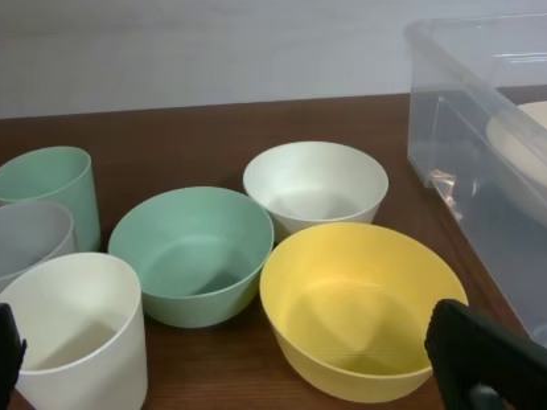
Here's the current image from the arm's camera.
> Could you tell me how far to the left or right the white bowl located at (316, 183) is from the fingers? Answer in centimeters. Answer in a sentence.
In the left-right direction, the white bowl located at (316, 183) is displaced from the claw by 8.5 centimeters to the right.
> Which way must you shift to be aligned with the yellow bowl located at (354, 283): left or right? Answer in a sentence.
To center on the yellow bowl located at (354, 283), the arm must translate right.
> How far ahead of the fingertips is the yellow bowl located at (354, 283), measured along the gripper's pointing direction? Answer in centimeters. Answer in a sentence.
For the fingertips to be even with the yellow bowl located at (354, 283), the arm must advance 17.6 centimeters.
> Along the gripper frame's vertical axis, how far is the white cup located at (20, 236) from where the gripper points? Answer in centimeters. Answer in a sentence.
In the gripper's own frame, the vertical correction needed to align with the white cup located at (20, 236) is 9.9 centimeters down.
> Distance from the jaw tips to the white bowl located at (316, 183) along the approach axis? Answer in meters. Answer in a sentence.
The approach depth from the fingertips to the white bowl located at (316, 183) is about 0.300 meters.
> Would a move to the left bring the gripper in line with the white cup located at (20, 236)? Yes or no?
Yes
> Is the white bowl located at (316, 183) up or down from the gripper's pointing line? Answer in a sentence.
In the tool frame, the vertical direction toward the white bowl located at (316, 183) is down.
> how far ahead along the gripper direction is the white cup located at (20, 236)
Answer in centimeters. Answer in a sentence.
Along the gripper's pointing direction, the white cup located at (20, 236) lies ahead of the fingertips by 17.8 centimeters.
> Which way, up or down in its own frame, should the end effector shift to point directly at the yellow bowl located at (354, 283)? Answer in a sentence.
In the tool frame, pointing straight at the yellow bowl located at (354, 283) requires the gripper to move down.
